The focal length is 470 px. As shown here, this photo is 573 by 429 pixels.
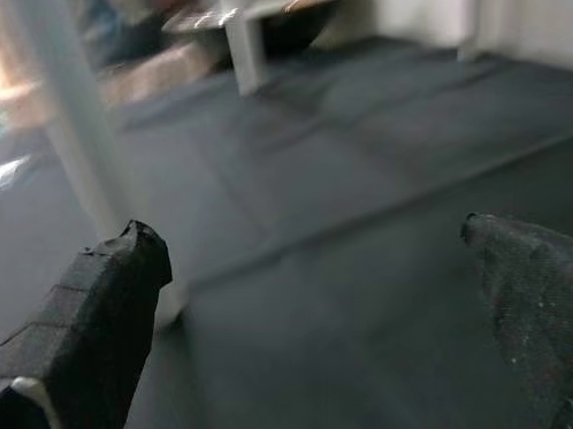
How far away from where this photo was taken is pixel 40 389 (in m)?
0.060

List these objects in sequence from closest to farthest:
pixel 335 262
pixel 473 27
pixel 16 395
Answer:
pixel 16 395
pixel 335 262
pixel 473 27

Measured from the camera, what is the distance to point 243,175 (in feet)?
1.562

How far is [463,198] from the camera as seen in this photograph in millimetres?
374

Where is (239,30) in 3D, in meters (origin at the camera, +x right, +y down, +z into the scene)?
(-0.092, -0.362, 0.910)

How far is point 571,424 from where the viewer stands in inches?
2.84

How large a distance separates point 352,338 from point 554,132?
0.326 meters

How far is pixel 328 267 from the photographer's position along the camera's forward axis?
32.2cm

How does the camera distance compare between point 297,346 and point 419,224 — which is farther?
point 419,224

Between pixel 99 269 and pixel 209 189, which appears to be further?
pixel 209 189

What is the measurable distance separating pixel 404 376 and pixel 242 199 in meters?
0.238

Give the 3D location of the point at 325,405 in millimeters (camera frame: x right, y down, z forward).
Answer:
(18, 90, 227)

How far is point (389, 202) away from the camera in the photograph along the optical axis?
1.259 feet

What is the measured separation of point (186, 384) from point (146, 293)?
0.180 metres

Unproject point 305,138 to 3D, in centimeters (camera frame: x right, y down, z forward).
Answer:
(2.2, -8.8, 54.2)

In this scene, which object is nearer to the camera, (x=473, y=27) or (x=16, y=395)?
(x=16, y=395)

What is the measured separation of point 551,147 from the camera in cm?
42.5

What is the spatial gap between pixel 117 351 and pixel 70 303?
0.012m

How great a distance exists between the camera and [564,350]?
73 mm

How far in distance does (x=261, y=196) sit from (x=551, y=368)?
36.1 cm

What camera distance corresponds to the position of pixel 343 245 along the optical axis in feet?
1.118

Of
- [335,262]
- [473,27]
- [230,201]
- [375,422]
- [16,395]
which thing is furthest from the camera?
[473,27]

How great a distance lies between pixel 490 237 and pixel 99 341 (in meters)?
0.074
